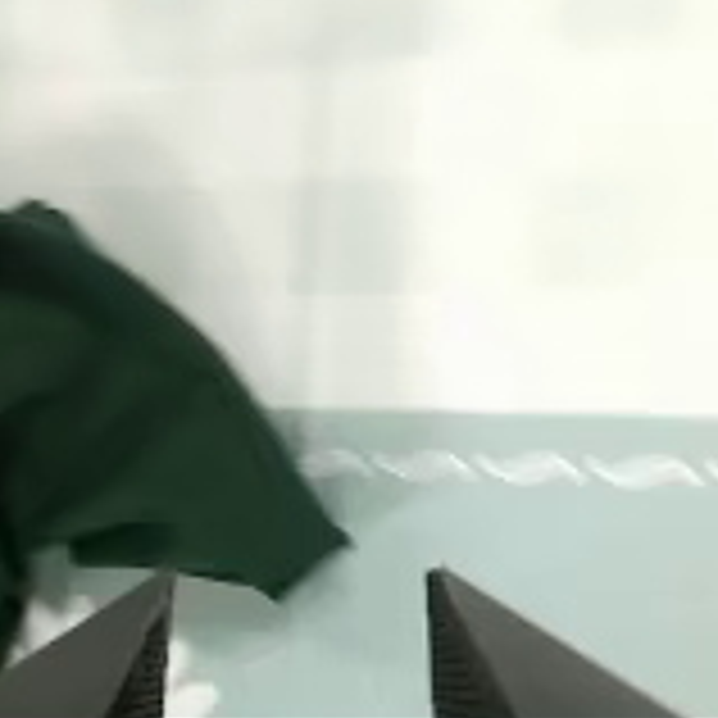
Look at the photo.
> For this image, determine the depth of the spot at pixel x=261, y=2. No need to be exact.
approx. 372 mm
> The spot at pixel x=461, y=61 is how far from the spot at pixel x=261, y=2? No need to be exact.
approx. 76 mm
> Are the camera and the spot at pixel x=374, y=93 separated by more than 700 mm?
no
